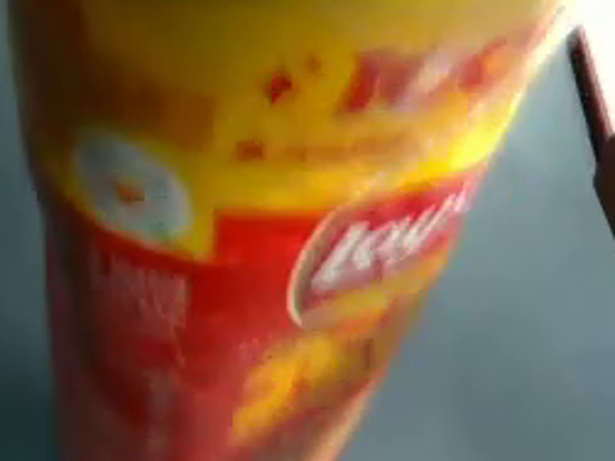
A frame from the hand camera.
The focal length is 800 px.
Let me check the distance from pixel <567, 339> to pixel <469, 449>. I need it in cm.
5.8

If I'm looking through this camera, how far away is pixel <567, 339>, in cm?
28.5

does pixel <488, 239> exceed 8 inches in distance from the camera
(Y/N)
Y

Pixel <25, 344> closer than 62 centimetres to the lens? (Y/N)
Y

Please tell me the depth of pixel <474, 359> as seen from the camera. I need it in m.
0.275

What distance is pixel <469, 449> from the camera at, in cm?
25.4

